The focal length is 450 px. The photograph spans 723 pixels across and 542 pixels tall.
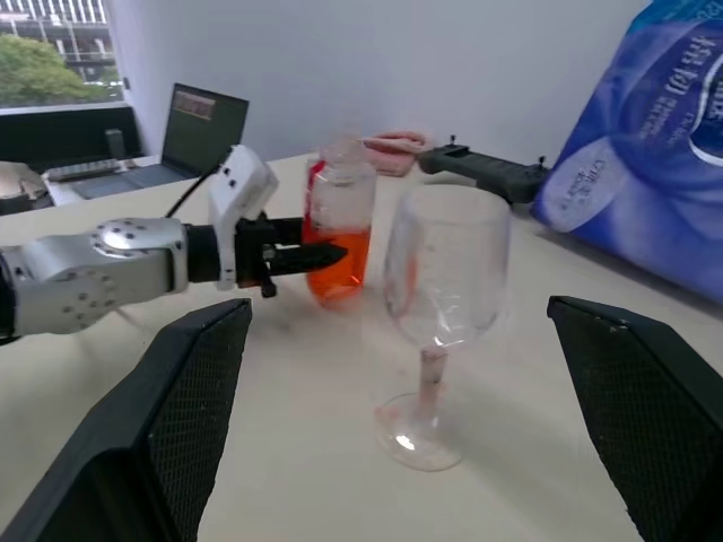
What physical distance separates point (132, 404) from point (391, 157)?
835 mm

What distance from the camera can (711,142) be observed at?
0.46m

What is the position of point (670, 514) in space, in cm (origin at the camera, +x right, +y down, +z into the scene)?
(4.6, 3.6, 6.5)

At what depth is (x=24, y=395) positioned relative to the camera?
1.058 ft

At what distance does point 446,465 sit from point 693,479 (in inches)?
9.90

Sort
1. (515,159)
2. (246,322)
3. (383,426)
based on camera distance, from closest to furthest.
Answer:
(246,322) → (383,426) → (515,159)

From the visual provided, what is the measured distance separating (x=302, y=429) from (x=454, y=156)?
57.8 cm

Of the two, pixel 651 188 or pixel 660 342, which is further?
pixel 651 188

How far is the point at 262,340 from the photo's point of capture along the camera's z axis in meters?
0.39

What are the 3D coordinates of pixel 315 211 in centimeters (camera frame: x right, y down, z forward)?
(-3.5, -5.3, 39.5)

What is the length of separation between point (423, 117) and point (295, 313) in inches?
24.45

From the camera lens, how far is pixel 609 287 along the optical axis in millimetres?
501

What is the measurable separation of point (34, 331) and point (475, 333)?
11.51 inches

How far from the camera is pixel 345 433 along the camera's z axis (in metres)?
0.31

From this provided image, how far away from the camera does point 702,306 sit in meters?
0.47

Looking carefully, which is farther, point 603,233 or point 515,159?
point 515,159

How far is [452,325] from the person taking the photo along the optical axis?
0.26 m

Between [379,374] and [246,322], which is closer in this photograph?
[246,322]

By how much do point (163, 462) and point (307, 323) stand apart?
0.35m

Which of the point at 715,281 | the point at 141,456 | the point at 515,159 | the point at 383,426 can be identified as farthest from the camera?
the point at 515,159

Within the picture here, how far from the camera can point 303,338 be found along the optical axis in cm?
39.5

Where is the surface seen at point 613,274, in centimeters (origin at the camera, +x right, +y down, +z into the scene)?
(30.9, 0.4, 52.7)

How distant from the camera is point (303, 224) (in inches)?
16.54
